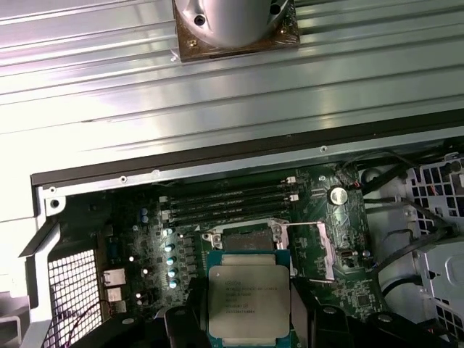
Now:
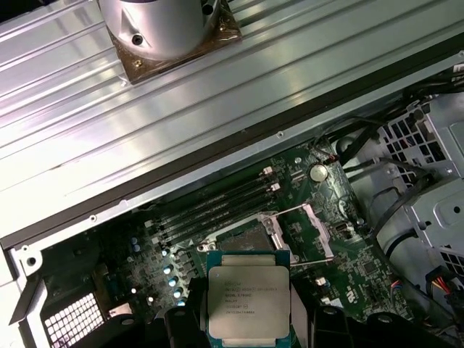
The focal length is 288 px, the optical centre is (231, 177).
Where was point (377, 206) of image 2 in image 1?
[388, 243]
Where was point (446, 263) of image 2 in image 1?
[439, 318]
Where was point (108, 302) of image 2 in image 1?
[105, 263]
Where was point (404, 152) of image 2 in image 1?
[428, 199]
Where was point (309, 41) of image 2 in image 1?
[363, 66]
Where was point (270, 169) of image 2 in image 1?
[293, 179]
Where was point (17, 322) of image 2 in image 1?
[25, 257]
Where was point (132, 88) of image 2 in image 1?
[180, 65]
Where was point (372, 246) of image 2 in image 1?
[371, 280]
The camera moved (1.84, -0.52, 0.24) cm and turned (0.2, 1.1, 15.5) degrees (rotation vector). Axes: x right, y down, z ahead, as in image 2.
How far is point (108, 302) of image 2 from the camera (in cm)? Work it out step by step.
In image 1: (105, 263)
Lens distortion: small
Without the rotation = (105, 263) rotated by (-0.2, -1.1, -15.5) degrees = (126, 296)
Parallax in x = 126 − 108 = 18 px
Pixels from centre = 126 − 231 = -105 px
Depth = (focal length × move right − pixels from centre × move ahead) ÷ parallax = (288 × 1.84 − (-105) × 0.24) ÷ 18 = (529.92 − (-25.2)) ÷ 18 = 555.12 ÷ 18 = 30.8 cm
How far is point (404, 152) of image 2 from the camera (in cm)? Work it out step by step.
In image 1: (428, 199)
Lens distortion: small
Without the rotation = (428, 199) rotated by (-0.2, -1.1, -15.5) degrees = (419, 148)
Parallax in x = 419 − 404 = 15 px
Pixels from centre = 419 − 231 = 188 px
Depth = (focal length × move right − pixels from centre × move ahead) ÷ parallax = (288 × 1.84 − 188 × 0.24) ÷ 15 = (529.92 − 45.12) ÷ 15 = 484.8 ÷ 15 = 32.3 cm
